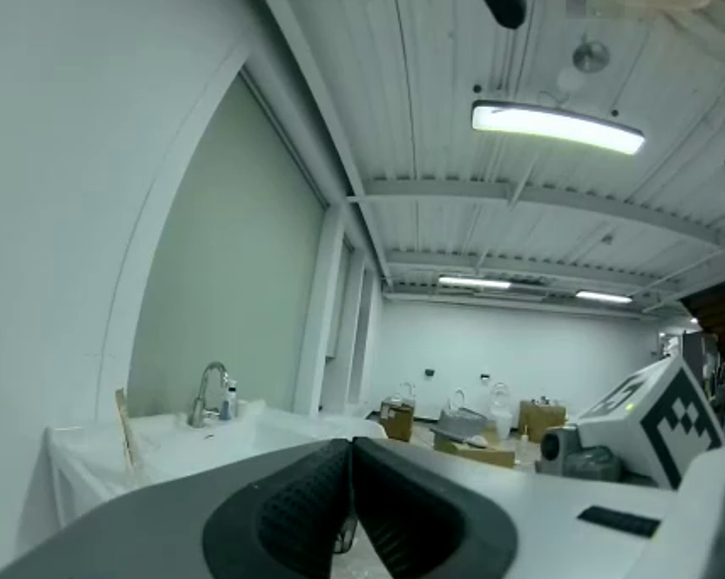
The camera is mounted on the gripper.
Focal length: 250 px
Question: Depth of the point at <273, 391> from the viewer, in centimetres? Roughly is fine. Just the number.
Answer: 160

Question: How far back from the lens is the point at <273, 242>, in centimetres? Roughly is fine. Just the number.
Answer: 159

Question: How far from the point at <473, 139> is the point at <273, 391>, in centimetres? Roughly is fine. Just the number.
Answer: 240

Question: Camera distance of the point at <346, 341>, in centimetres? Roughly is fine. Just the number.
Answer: 295

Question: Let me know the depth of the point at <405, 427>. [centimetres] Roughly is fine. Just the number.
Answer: 307

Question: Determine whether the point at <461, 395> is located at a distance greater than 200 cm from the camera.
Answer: yes

